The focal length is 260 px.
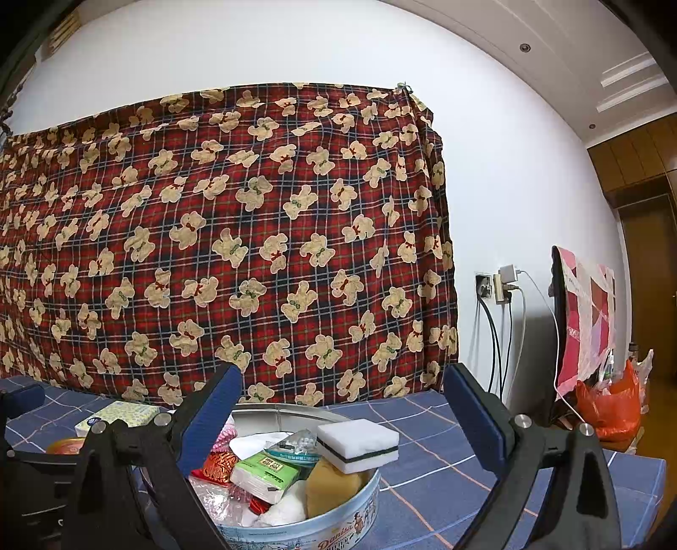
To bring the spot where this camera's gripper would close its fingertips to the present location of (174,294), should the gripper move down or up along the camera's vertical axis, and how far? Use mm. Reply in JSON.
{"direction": "up", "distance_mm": 31}

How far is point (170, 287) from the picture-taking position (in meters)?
0.419

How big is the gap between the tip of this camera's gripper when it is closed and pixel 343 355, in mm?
414

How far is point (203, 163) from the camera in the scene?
0.465 meters

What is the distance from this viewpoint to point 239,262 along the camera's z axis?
0.473 m

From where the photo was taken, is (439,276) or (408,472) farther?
(439,276)

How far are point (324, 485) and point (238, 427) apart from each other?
230 millimetres

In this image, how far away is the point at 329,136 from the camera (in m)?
0.542

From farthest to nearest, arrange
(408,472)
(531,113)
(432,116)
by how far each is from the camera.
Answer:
(531,113) > (432,116) > (408,472)

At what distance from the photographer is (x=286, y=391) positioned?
497 millimetres

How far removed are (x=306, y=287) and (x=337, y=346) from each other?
0.137 metres

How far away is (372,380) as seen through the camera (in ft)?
1.817

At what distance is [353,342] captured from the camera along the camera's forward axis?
1.766ft

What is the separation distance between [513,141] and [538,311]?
745mm

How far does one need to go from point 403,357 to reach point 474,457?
0.325 m

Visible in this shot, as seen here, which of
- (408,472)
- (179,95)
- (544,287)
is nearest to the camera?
(408,472)

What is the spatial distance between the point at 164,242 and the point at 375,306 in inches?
18.17

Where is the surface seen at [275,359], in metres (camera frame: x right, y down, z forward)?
(-0.131, 0.135, 0.495)

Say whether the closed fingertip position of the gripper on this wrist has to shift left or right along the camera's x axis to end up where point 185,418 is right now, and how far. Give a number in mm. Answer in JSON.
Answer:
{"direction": "left", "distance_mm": 51}

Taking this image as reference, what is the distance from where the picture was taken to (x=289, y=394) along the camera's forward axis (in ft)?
1.636

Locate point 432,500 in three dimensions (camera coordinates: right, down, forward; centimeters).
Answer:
(9.6, 22.1, 19.7)

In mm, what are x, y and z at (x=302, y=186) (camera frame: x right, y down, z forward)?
(-86, -230, 532)

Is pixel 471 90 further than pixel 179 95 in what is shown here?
Yes

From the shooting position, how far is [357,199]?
572 mm

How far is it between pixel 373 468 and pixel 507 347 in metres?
0.719

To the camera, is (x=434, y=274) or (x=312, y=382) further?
(x=434, y=274)

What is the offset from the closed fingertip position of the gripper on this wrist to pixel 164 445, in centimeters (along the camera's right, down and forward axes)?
(-5.2, 0.8, -7.7)
